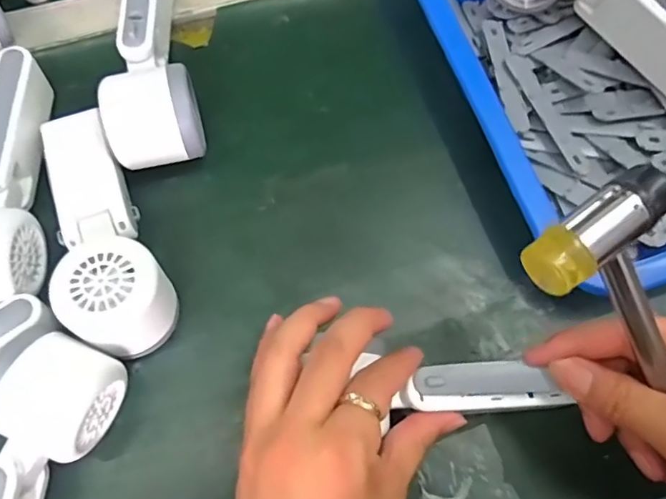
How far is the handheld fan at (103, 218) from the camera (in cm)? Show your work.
Opposite edges: (42, 125), (142, 357)
Physical size ≈ 14.8 cm
Size in the image = √((142 − 42)² + (357 − 125)²) = 253 px
Focal length ≈ 560 px
Depth = focal length × physical size ÷ size in the image = 560 × 14.8 ÷ 253 = 32.8 cm
